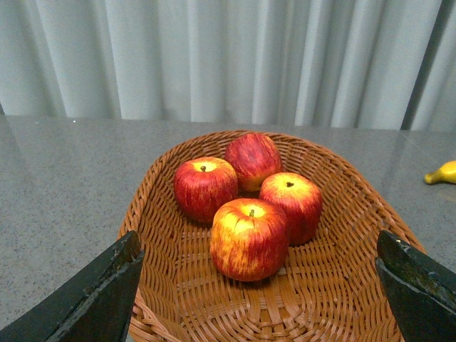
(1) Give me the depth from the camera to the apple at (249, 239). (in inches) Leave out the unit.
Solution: 8.9
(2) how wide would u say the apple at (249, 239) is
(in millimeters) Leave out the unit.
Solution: 67
